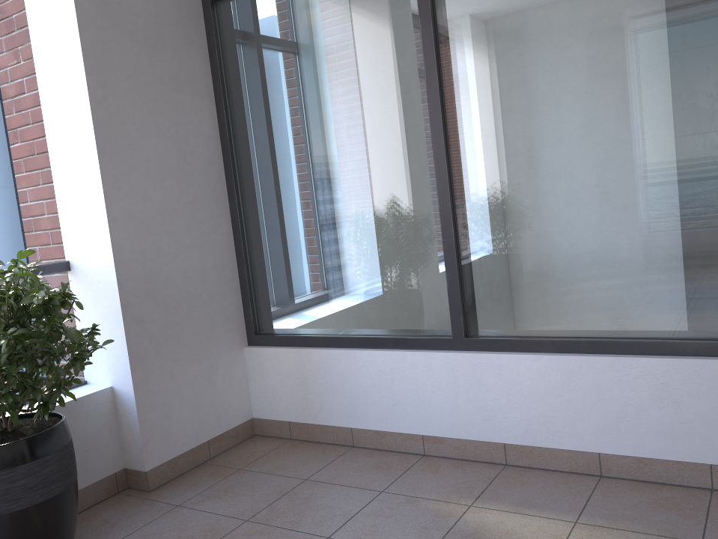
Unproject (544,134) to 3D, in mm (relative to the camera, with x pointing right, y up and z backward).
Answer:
(750, 546, -2686)

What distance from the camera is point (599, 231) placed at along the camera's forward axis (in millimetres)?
2629

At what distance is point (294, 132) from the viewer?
3.33 m

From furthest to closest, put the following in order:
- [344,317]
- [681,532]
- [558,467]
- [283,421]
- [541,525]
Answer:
[283,421], [344,317], [558,467], [541,525], [681,532]

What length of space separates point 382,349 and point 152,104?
1.62 metres

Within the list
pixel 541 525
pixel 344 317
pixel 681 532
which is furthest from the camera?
pixel 344 317

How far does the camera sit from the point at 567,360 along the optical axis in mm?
2710

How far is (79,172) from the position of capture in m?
3.00

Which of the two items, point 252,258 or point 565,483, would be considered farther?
point 252,258

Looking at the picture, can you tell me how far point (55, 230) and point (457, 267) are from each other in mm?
1909

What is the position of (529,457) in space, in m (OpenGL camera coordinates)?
(0.73, -0.81, -2.86)

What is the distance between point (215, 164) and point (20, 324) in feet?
4.95

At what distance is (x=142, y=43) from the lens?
3.15 metres

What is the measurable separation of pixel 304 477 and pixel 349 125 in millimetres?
1655

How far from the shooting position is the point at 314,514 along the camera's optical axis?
105 inches

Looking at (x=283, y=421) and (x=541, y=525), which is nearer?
(x=541, y=525)

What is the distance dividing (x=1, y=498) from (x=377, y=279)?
1771mm

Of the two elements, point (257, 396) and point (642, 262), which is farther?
point (257, 396)

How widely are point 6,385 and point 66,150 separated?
118 cm

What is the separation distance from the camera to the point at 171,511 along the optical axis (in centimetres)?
284

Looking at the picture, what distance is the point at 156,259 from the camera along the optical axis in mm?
3167

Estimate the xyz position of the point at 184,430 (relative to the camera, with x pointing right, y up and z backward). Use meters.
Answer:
(-0.86, -0.79, -3.27)

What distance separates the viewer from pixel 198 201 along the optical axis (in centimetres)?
341
